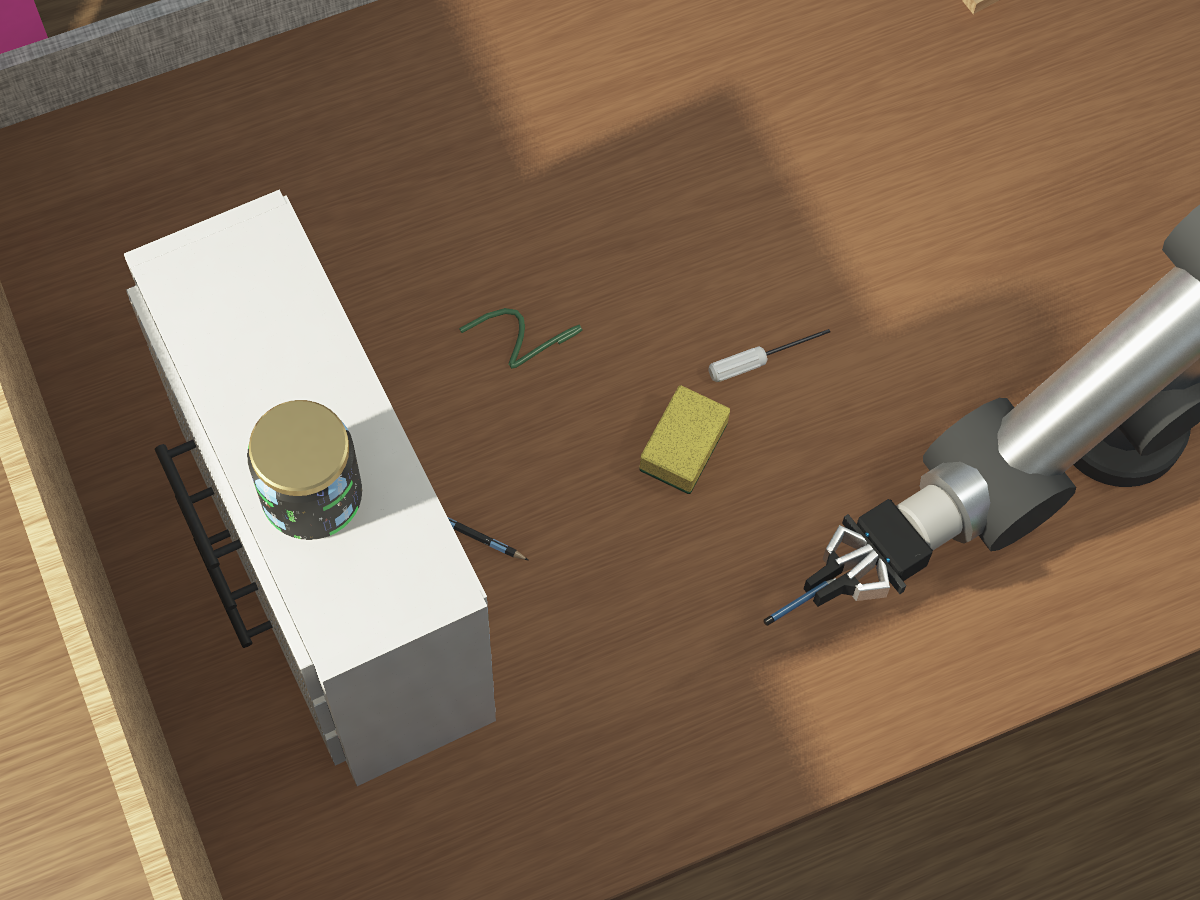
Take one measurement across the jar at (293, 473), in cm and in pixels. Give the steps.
Real size ≈ 8.7 cm
Endpoints: (255, 486), (354, 453)
Apparent size = sqrt((354 - 255)^2 + (486 - 453)^2) = 104 px
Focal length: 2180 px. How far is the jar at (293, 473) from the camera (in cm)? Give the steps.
Depth = focal length * real size / apparent size = 2180 * 8.7 / 104 = 182.4 cm
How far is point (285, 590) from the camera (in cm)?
187.6
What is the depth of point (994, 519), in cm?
218.3
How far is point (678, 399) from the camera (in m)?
2.316
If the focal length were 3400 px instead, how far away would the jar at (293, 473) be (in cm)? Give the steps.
Depth = focal length * real size / apparent size = 3400 * 8.7 / 104 = 284.4 cm
